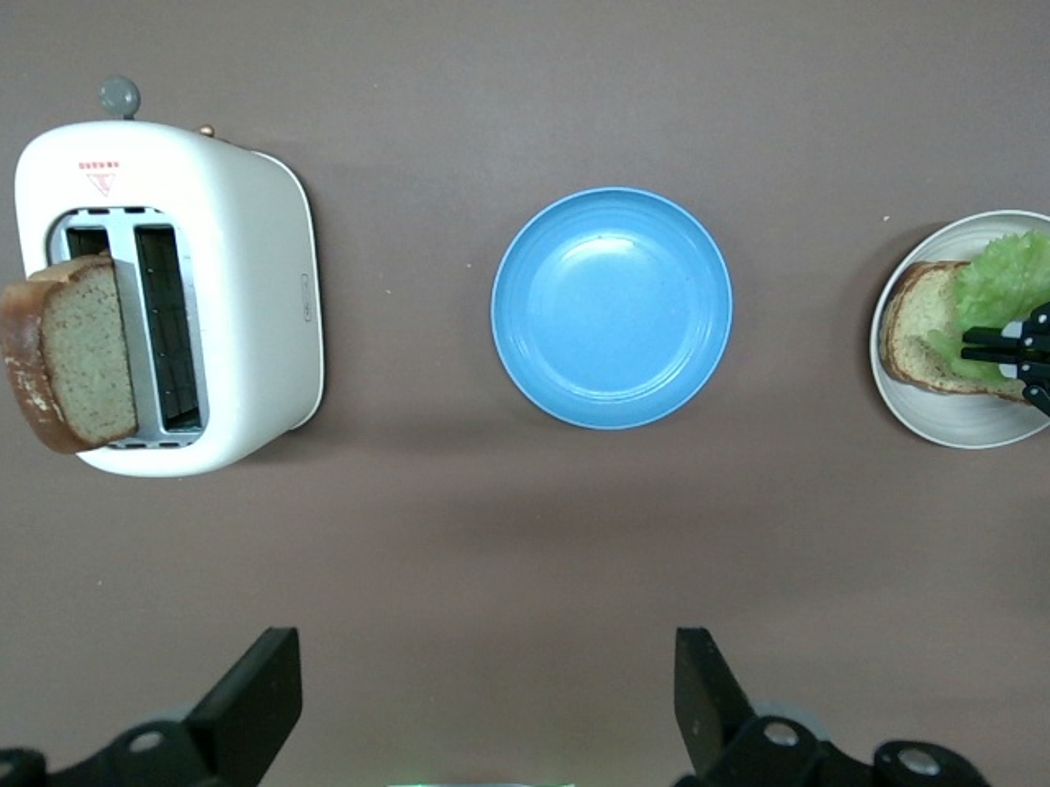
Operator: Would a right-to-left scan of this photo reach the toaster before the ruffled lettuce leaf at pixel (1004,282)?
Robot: No.
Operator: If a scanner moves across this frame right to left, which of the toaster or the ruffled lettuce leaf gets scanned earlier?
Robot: The ruffled lettuce leaf.
